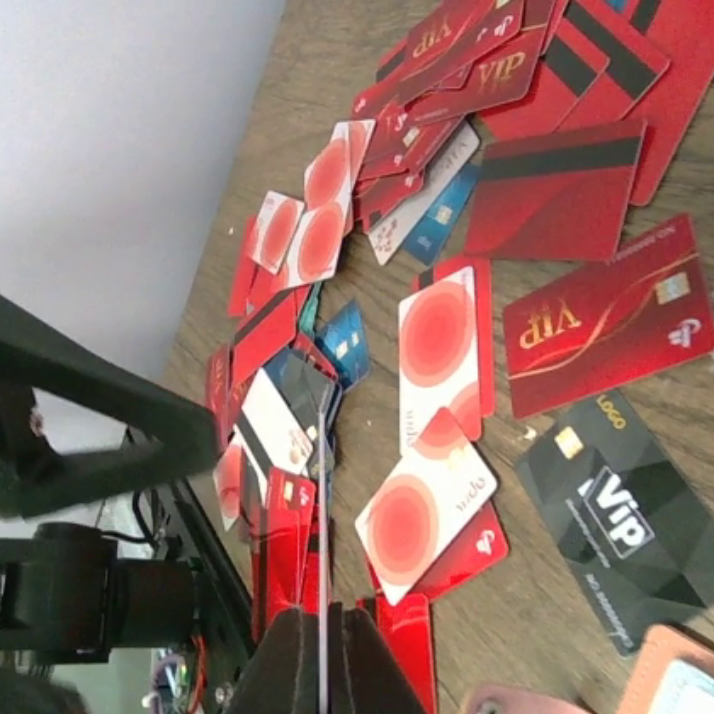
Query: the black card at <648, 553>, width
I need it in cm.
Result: Roughly 5.2 cm
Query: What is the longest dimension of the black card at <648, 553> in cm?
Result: Roughly 8.3 cm
